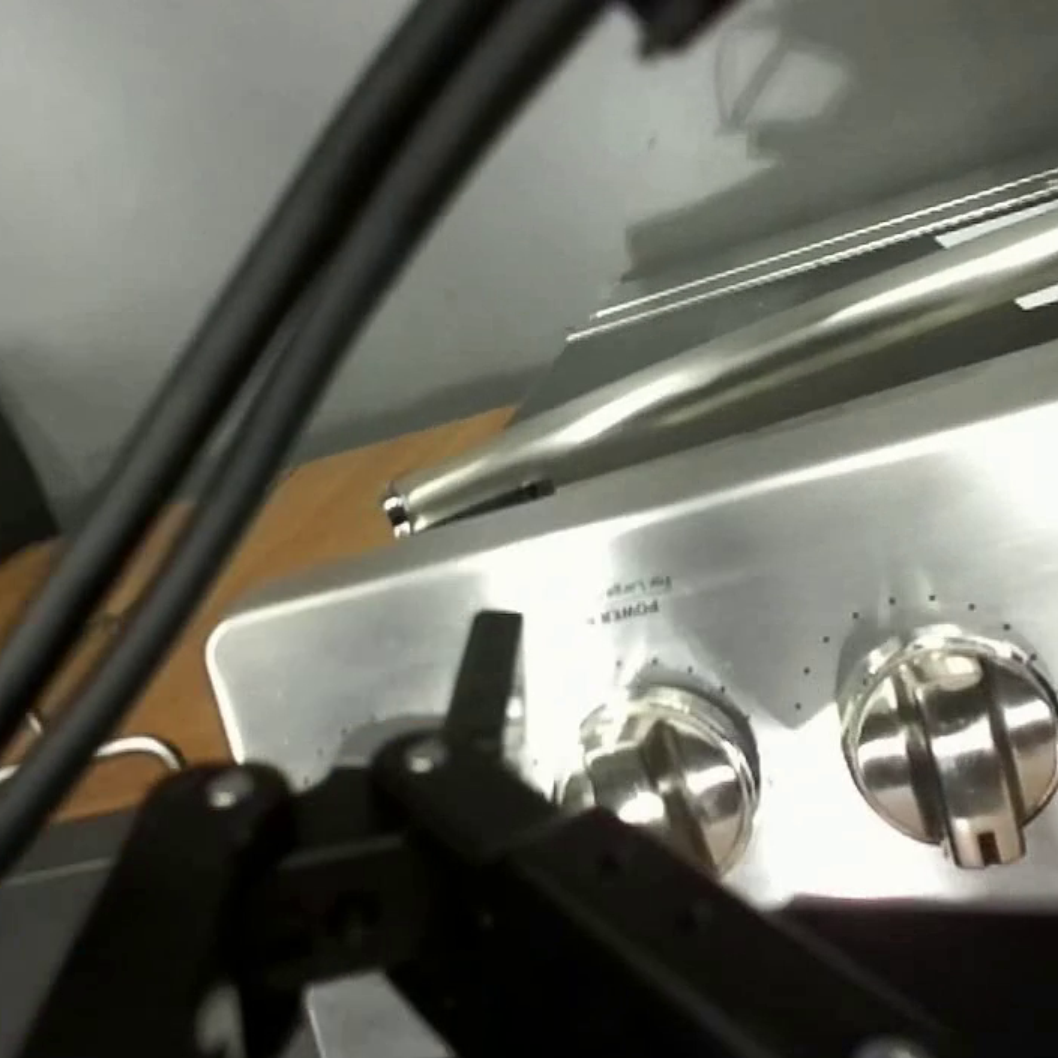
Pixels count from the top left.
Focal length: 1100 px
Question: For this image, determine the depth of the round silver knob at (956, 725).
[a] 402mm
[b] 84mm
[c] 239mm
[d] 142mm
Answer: [c]

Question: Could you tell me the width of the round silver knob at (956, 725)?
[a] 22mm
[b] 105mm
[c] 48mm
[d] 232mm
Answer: [c]

